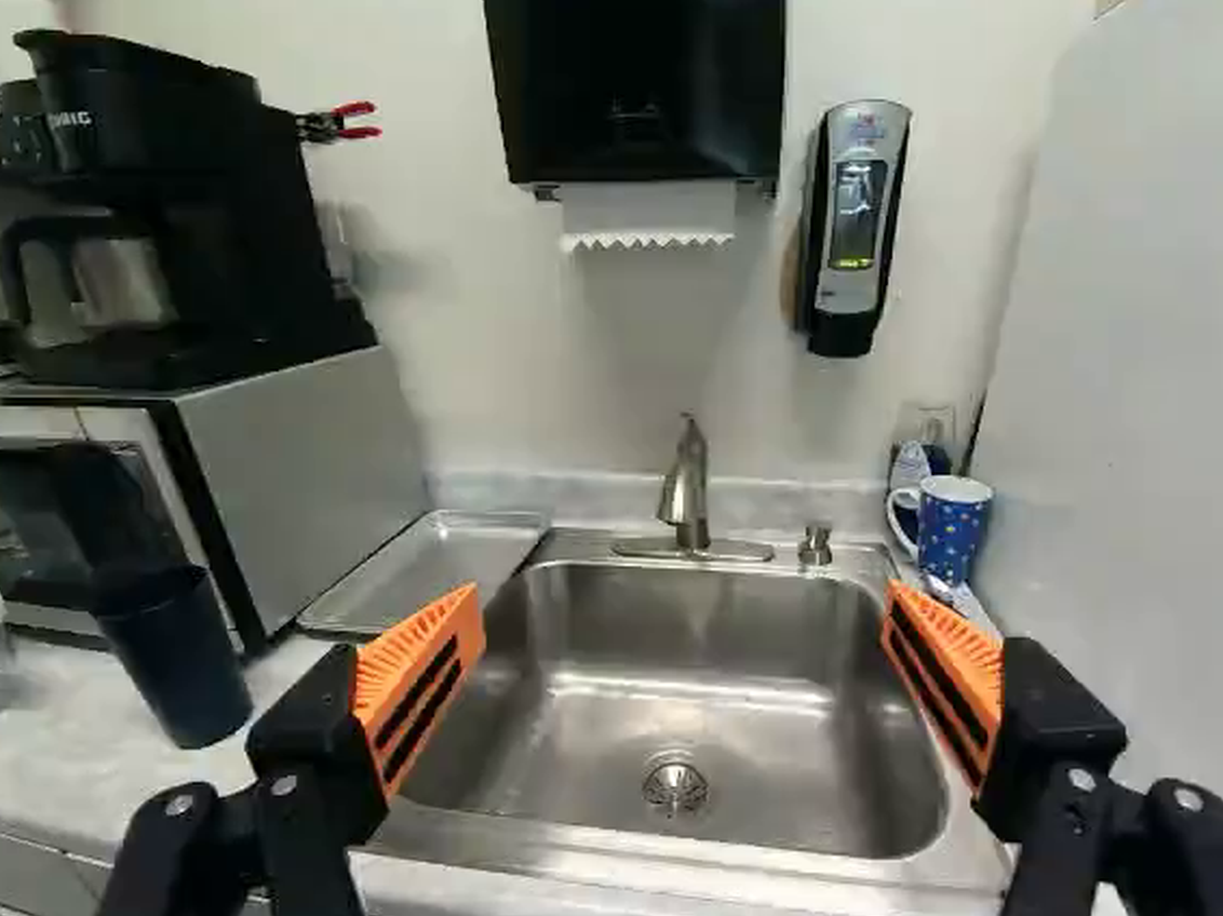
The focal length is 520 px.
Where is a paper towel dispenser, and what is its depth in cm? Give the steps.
Pixel: (640, 68)
Opposite edges: (493, 66), (785, 66)
Apparent span = 785 − 493 = 292 px
Physical span ≈ 28.9 cm
Distance from the camera = focal length × physical span / apparent span = 520 × 28.9 / 292 = 51.5 cm
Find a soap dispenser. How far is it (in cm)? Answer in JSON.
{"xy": [854, 221], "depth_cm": 64.0}
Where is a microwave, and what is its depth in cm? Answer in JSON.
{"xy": [294, 480], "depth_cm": 63.7}
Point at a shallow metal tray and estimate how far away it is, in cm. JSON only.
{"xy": [426, 567], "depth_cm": 80.2}
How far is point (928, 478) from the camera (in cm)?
75.8
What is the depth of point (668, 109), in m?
0.51
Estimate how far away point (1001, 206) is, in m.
0.68
